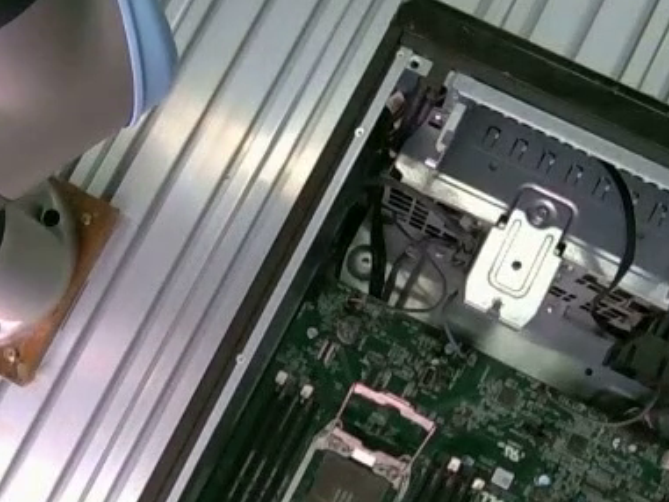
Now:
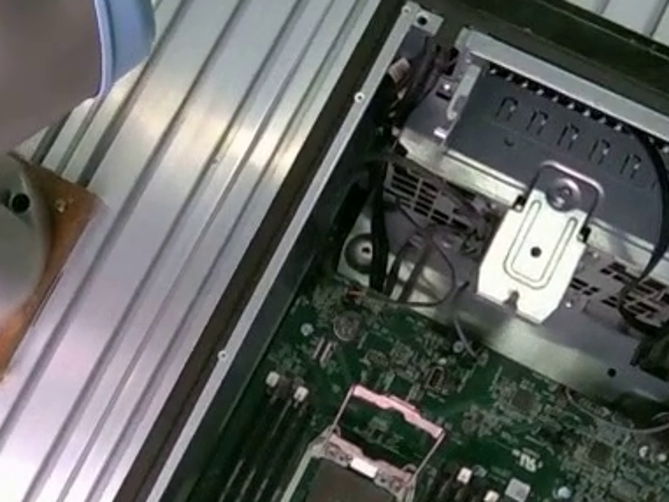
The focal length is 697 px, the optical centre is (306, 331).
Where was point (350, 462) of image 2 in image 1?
[351, 453]
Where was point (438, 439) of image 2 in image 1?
[430, 432]
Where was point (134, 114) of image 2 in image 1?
[154, 132]
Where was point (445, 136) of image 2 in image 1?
[434, 165]
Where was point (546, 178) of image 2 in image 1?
[526, 199]
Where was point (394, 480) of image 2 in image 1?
[391, 468]
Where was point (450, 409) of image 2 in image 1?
[442, 405]
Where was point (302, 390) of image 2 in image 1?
[308, 388]
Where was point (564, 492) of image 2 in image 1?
[544, 479]
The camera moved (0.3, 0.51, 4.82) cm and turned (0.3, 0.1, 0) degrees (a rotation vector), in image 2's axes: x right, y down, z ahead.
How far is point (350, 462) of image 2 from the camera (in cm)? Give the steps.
Match in image 1: (351, 453)
Lens distortion: small
Without the rotation = (351, 453) rotated by (-0.3, -0.1, 0) degrees = (350, 457)
Shift in y = 457 - 462 = -5 px, too small to triangulate
Depth by eye ≈ 44.9 cm
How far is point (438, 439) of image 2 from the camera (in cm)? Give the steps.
Match in image 1: (430, 432)
Lens distortion: small
Without the rotation = (430, 432) rotated by (-0.3, -0.1, 0) degrees = (429, 436)
Shift in x = 429 - 438 = -9 px, too small to triangulate
Depth by eye ≈ 45.3 cm
